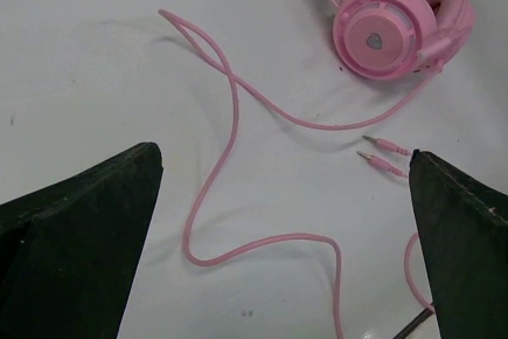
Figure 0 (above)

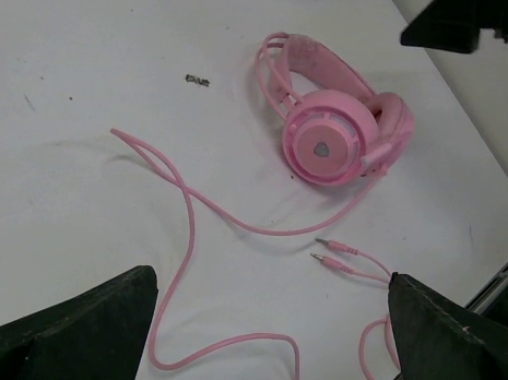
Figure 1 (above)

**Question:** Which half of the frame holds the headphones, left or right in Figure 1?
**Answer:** right

